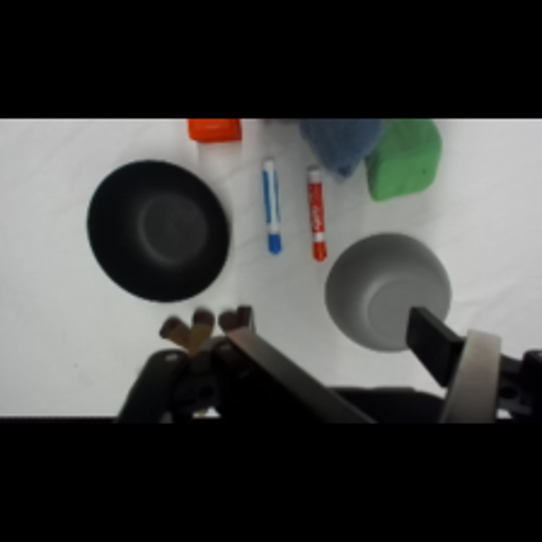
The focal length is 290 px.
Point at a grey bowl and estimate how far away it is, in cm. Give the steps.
Position in the image: (388, 291)
Edge pixels: (339, 328), (431, 253)
Apparent span = √((431 - 339)² + (328 - 253)²) = 119 px
Physical span ≈ 16.2 cm
Depth = focal length × physical span / apparent span = 290 × 16.2 / 119 = 39.5 cm
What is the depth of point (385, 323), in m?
0.386
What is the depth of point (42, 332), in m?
0.478
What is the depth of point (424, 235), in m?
0.417
